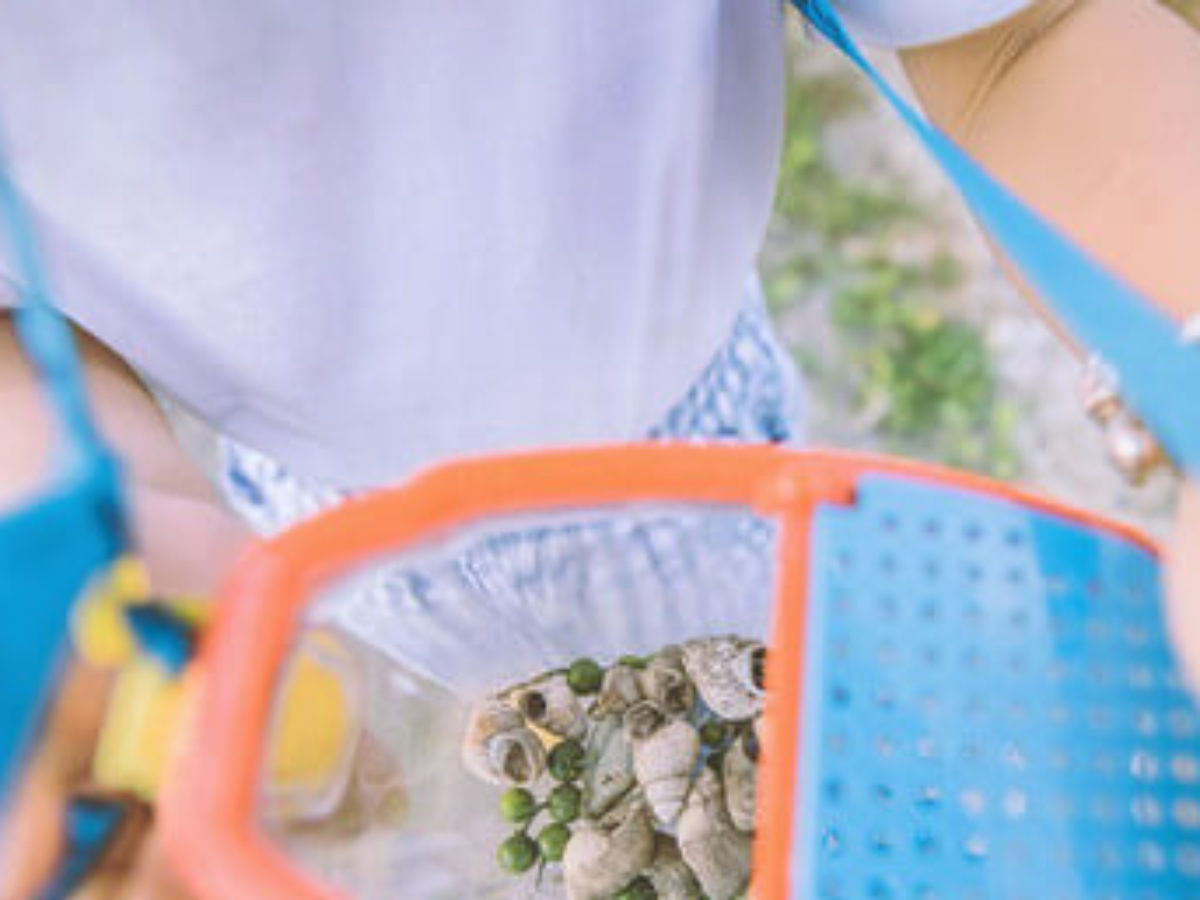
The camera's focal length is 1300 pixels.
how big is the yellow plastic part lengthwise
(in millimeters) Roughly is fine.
Maybe 45 mm.
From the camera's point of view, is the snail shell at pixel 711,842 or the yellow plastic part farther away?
I'd go with the snail shell.
